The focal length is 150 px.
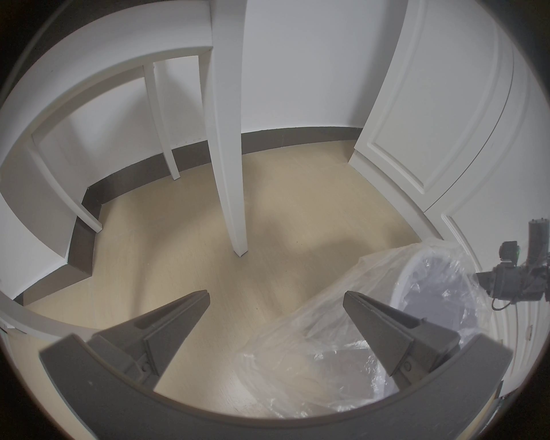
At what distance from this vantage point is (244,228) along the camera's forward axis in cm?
25.9

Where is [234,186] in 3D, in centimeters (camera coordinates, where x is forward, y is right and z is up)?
(16.9, -4.8, 4.1)

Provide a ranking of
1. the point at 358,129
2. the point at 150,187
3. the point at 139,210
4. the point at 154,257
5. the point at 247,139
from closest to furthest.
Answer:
1. the point at 154,257
2. the point at 139,210
3. the point at 150,187
4. the point at 247,139
5. the point at 358,129

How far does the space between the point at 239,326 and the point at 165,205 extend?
39.8 cm

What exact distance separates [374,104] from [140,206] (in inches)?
35.87

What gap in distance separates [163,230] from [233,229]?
0.259m

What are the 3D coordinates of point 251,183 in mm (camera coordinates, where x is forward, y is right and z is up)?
(486, -78, 126)

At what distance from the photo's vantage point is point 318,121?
0.632 meters

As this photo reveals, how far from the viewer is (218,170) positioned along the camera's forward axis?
0.492 feet

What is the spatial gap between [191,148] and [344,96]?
74.1 centimetres

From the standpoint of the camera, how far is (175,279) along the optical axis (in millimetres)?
284

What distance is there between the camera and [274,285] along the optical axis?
12.29 inches

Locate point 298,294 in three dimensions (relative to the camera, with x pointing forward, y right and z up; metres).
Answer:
(0.305, 0.051, -0.165)

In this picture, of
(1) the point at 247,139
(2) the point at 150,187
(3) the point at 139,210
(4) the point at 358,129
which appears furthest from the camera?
(4) the point at 358,129

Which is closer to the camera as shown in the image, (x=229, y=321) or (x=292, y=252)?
(x=229, y=321)

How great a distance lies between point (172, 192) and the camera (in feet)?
1.379

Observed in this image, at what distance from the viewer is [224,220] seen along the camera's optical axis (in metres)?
0.390

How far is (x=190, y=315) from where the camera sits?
7.0cm

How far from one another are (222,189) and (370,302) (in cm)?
17.9

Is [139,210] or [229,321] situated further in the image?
[139,210]

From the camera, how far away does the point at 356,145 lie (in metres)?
0.563

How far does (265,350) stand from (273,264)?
18.7 centimetres
